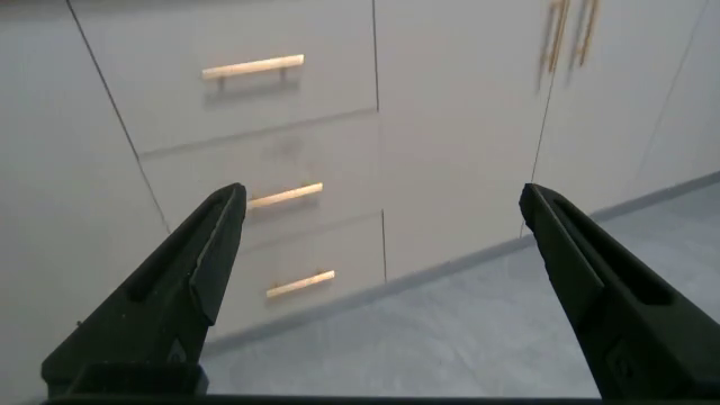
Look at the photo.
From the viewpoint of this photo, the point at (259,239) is 0.700 m away.
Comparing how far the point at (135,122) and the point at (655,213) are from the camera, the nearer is the point at (135,122).
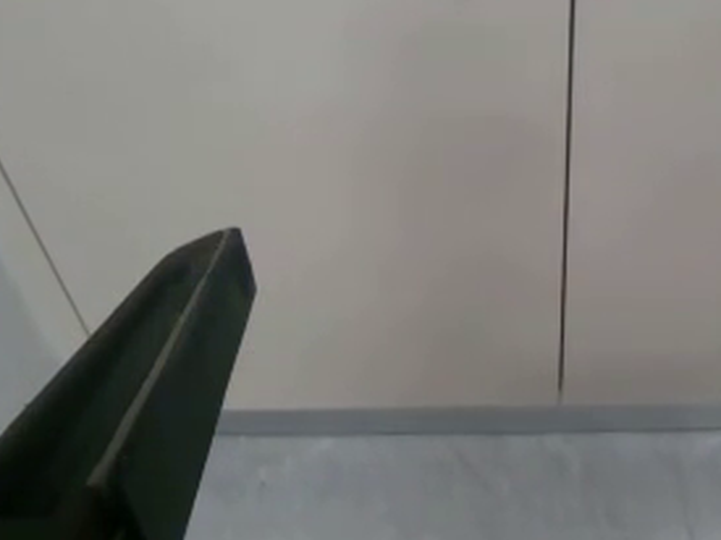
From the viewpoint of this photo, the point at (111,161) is 0.607 m away.
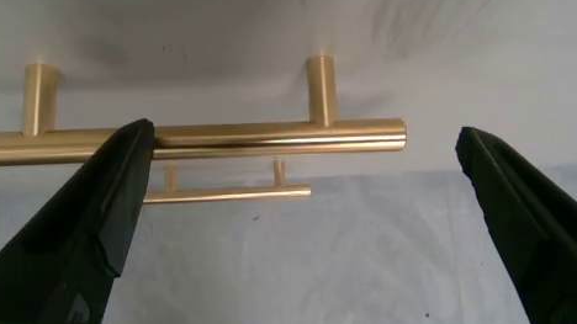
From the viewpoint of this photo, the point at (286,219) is 0.552 m away.
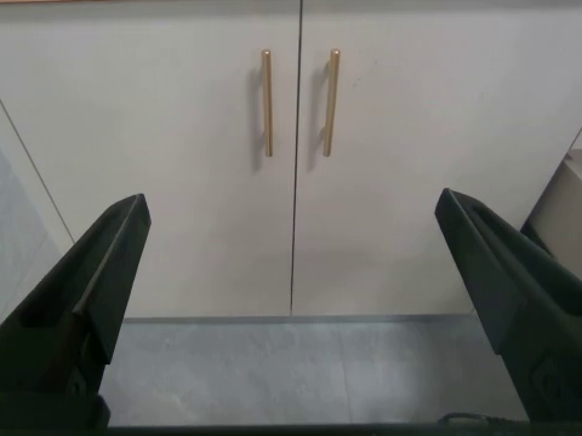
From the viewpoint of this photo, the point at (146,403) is 0.812 m away.
